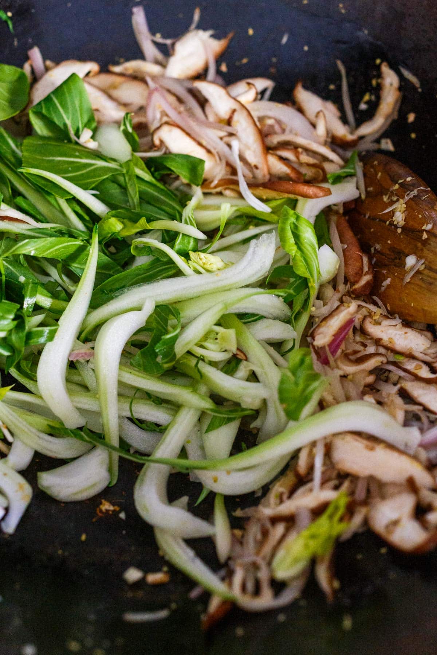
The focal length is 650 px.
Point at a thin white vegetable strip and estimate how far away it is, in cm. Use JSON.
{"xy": [319, 429], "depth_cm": 22.4}
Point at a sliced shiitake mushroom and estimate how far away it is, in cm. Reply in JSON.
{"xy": [239, 124], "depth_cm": 29.6}
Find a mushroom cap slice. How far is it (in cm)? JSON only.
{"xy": [271, 189], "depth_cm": 28.2}
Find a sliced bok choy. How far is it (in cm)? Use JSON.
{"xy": [64, 346], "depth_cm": 24.6}
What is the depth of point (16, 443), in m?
0.25
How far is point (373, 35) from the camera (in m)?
0.31
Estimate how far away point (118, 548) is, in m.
0.23
